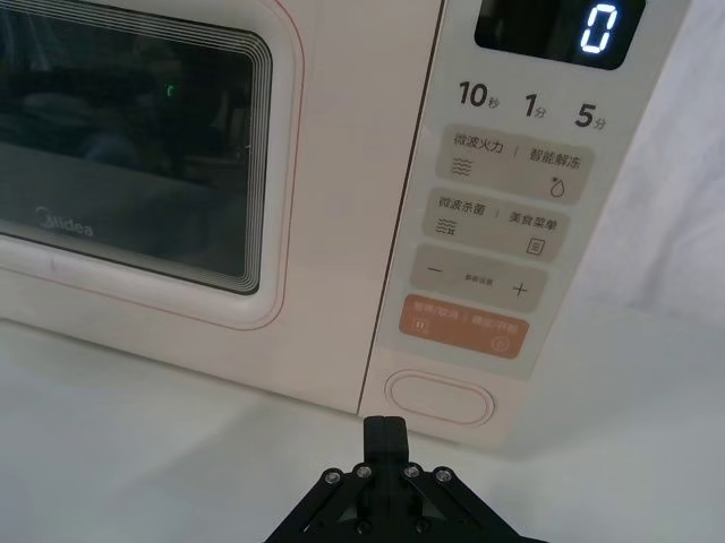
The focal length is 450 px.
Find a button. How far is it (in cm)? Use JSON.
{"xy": [441, 398], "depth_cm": 23.3}
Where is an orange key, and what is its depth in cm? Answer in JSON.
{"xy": [465, 326], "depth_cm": 21.1}
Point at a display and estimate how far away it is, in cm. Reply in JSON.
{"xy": [557, 29], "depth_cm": 15.2}
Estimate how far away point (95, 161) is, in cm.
21.9
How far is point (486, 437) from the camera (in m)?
0.24
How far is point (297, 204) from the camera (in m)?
0.20
